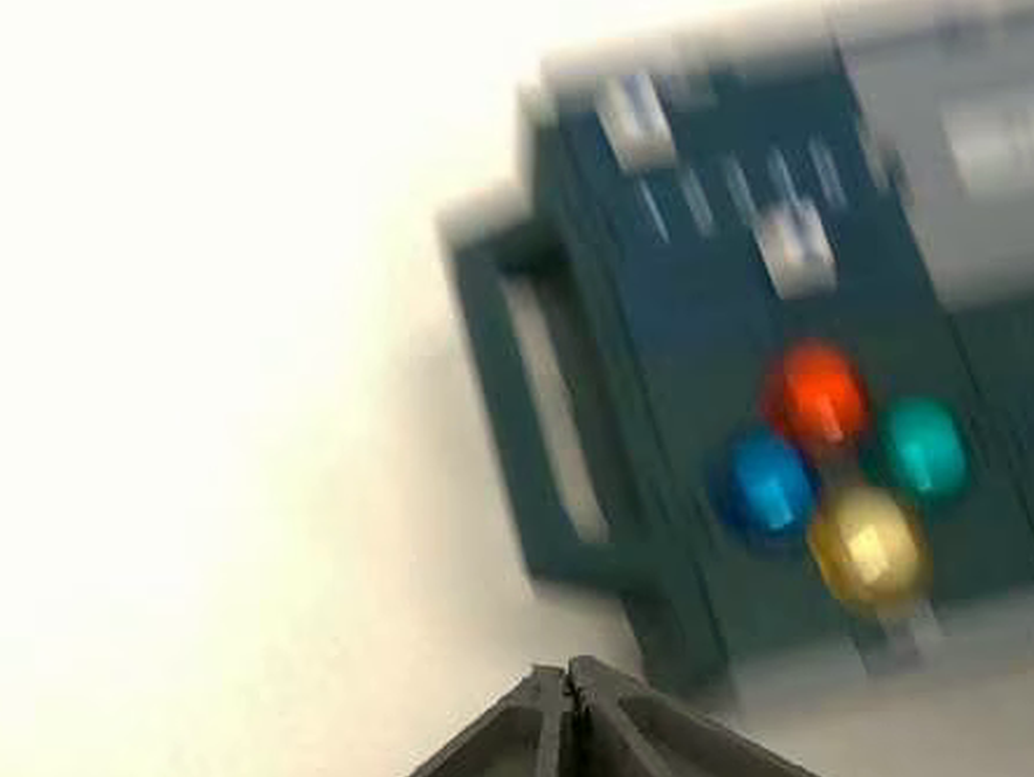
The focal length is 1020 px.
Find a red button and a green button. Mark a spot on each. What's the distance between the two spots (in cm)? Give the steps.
Red button: at (815, 406), depth ≈ 29.9 cm
Green button: at (920, 429), depth ≈ 29.8 cm
Offset across the image ≈ 3.2 cm
Depth offset = 29.9 − 29.8 = 0.1 cm
Total distance = √(offset across the image² + depth offset²) = √(3.2² + 0.1²) = 3.2 cm
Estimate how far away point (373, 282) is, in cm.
41.7
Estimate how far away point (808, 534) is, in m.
0.29
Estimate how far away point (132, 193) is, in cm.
42.9
